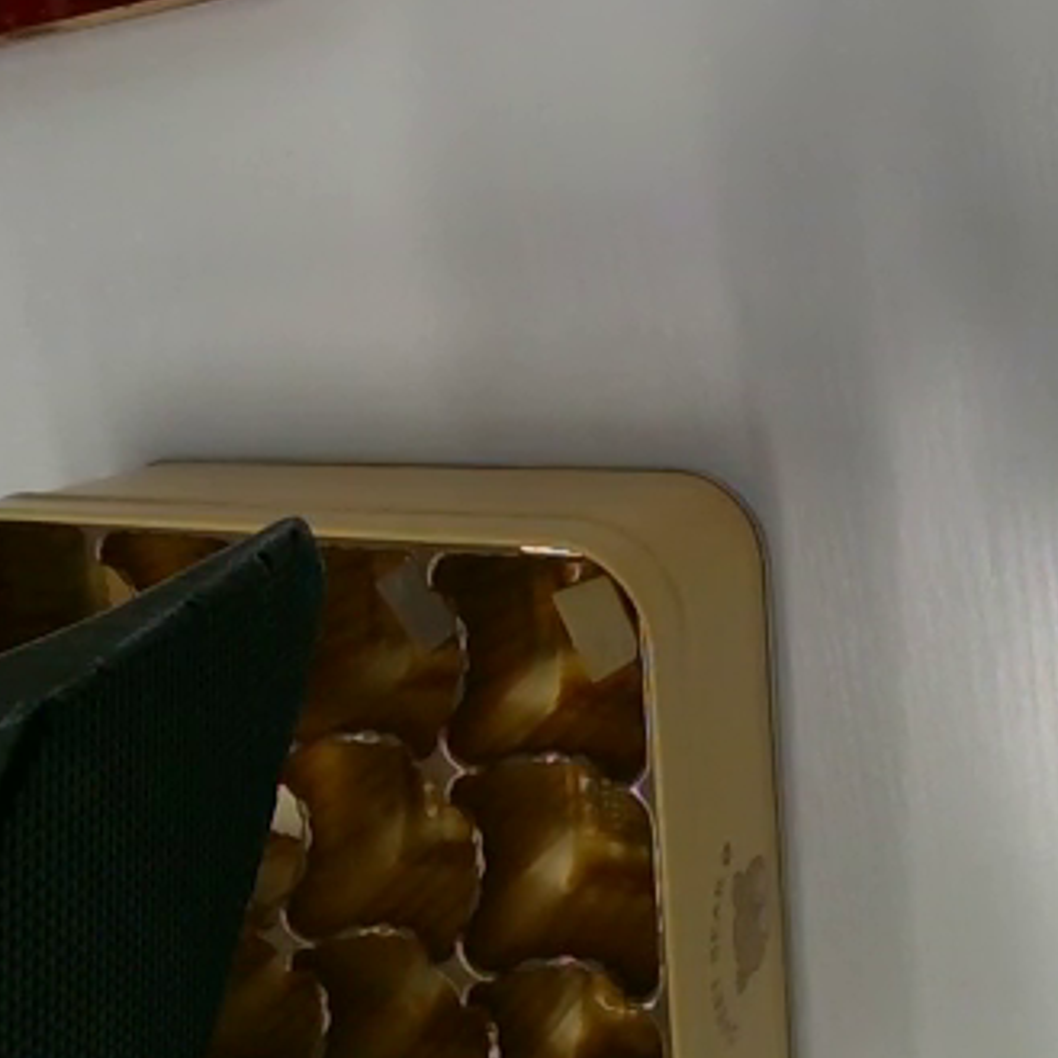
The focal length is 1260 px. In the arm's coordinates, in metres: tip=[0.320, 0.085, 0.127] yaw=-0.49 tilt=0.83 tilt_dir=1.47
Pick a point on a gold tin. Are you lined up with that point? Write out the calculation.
Gold tin: at (509, 966)
Going straight down, the gripper lands at: (919, 432)
Offset right in the picture: about -0.068 m
Offset up in the picture: about -0.104 m
Picture right, in the arm's axes = (cos(yaw), sin(yaw)) = (cos(-0.49), sin(-0.49)) = (0.882, -0.471)
Picture up, in the arm's axes = (-sin(yaw), cos(yaw)) = (0.471, 0.882)
Move = offset right * picture right + offset up * picture up = -0.068 * (0.882, -0.471) + (-0.104) * (0.471, 0.882) = (-0.109, -0.060) m
New position = tip + move = (0.320, 0.085) + (-0.109, -0.060) = (0.211, 0.025) m
Length of the move = sqrt((-0.109)^2 + (-0.060)^2) = 0.124 m
Lined up (within 0.02 m)? 0.124 >= 0.02, so no
